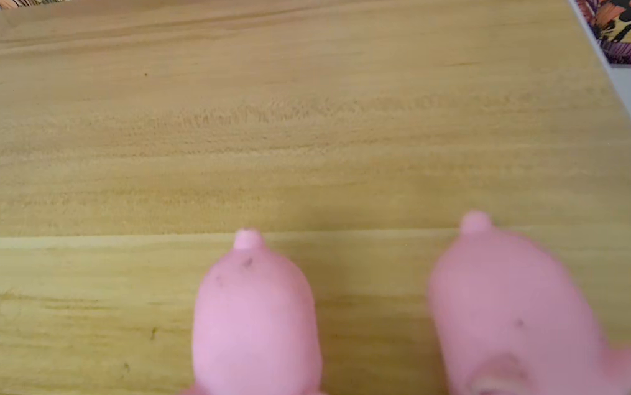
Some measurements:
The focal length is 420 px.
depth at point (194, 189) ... 6 in
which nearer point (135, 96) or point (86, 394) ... point (86, 394)
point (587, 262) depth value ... 5 in
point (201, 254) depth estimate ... 5 in
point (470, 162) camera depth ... 5 in
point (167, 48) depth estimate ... 7 in
